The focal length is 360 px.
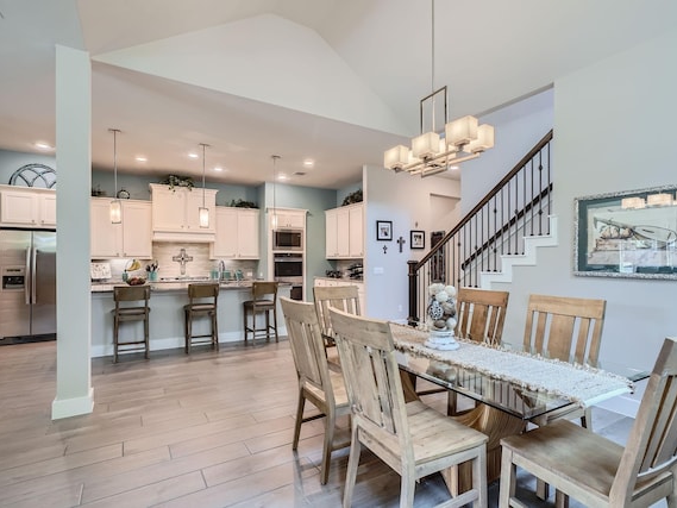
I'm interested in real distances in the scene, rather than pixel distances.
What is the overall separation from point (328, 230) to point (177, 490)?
19.2 feet

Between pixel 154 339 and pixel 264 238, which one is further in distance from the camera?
pixel 264 238

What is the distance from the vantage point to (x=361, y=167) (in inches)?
242

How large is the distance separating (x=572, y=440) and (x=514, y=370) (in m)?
0.35

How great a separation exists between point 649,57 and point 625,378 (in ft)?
8.54

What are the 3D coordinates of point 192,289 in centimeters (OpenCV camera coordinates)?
(-190, 46, 463)

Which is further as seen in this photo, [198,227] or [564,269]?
[198,227]

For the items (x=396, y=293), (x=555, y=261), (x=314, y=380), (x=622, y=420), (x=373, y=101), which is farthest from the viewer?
(x=396, y=293)

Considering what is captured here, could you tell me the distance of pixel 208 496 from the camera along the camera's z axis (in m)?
1.91

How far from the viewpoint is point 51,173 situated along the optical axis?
573cm

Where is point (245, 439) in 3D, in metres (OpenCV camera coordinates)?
(-0.65, 1.31, 2.51)

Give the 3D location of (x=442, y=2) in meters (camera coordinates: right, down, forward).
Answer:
(0.93, -2.26, 3.20)

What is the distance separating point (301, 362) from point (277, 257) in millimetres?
5082

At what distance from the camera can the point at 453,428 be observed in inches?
66.5

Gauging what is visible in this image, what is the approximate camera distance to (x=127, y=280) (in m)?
4.83

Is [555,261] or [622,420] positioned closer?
[622,420]

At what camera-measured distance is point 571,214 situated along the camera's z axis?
10.6 ft

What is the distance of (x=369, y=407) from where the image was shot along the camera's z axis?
1.65 m

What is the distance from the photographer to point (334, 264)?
26.2 feet

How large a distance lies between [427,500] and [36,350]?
5.53 meters

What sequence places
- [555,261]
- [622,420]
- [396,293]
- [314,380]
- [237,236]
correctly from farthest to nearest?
1. [237,236]
2. [396,293]
3. [555,261]
4. [622,420]
5. [314,380]

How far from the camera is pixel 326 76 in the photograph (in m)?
4.07

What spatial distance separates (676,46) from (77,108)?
15.1 feet
